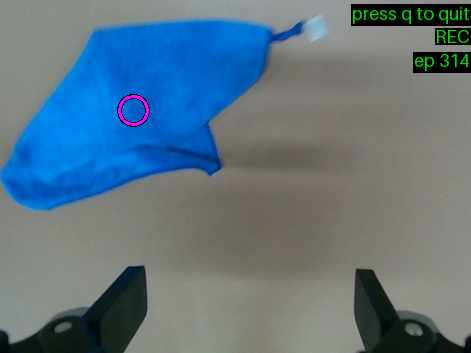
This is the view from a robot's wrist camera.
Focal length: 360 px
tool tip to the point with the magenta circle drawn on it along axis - 24.5cm
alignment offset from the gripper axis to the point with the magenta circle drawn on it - 14.8cm left; 7.3cm up
